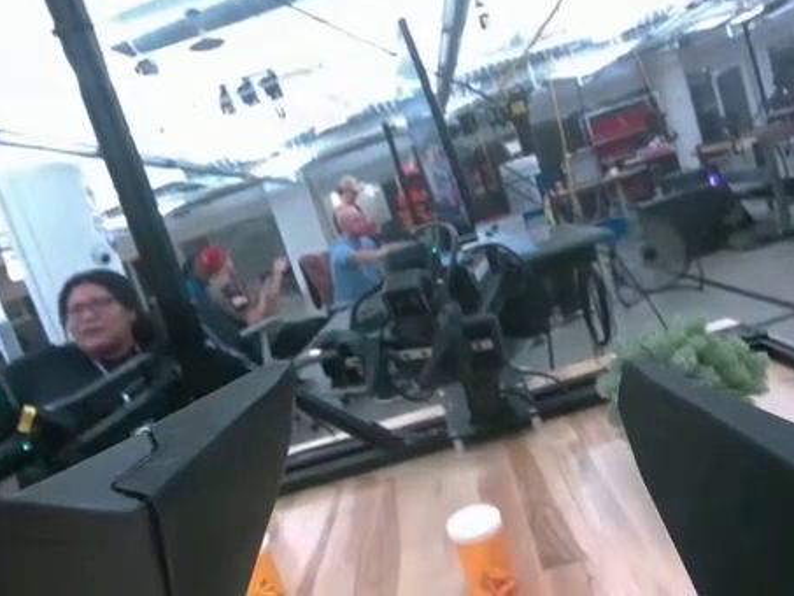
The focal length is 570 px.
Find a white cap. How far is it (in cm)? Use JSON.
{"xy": [475, 523], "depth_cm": 46.4}
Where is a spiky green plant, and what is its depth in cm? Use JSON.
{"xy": [712, 358], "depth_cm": 50.6}
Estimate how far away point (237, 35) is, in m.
4.104
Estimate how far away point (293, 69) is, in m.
4.208
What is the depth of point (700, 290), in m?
3.845
